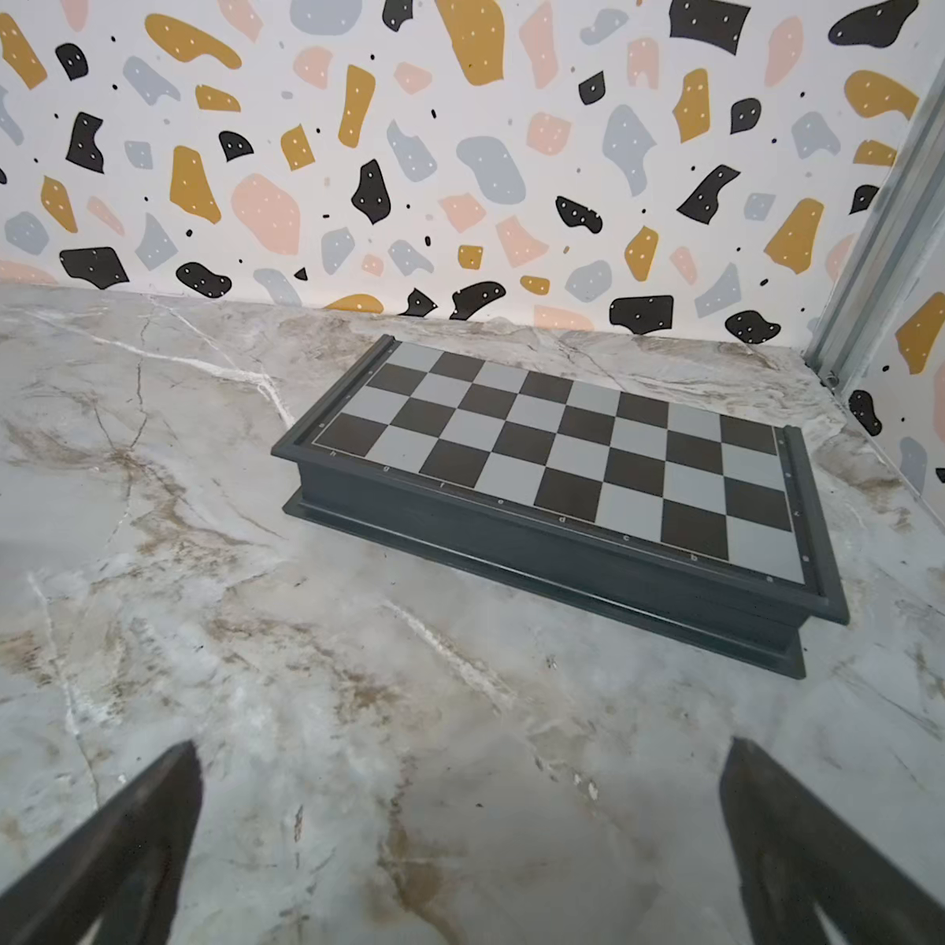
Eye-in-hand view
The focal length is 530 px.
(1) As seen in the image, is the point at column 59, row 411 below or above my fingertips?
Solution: above
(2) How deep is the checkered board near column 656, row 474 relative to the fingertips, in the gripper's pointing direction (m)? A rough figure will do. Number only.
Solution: 0.16
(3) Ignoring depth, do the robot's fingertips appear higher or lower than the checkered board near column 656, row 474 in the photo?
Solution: lower
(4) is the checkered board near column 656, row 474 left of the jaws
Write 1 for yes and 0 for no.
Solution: 0
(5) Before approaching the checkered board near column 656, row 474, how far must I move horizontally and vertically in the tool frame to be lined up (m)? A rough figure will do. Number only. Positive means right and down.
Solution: 0.09, 0.03
